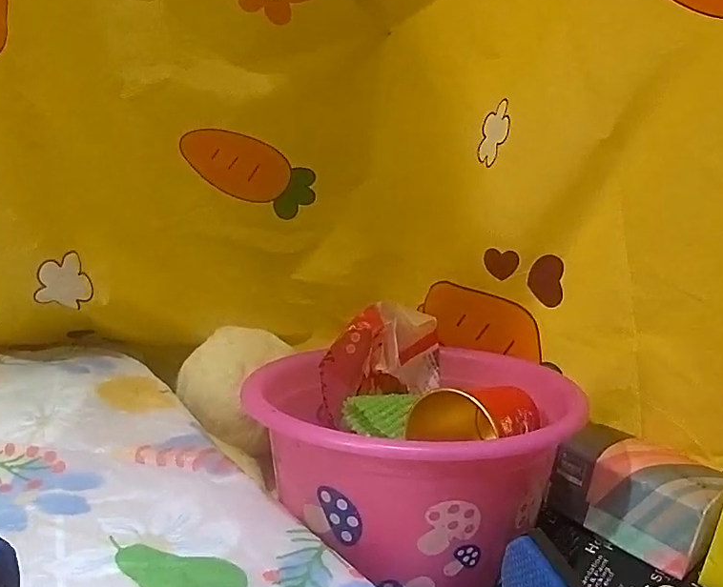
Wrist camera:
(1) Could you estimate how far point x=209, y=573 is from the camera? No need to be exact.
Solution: The range from the camera to point x=209, y=573 is 296 mm.
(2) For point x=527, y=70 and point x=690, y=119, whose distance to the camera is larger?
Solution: From the camera's viewpoint, the farther of point x=527, y=70 and point x=690, y=119 is point x=527, y=70.
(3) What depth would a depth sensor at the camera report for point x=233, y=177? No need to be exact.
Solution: Looking through the camera, point x=233, y=177 is about 688 mm away.
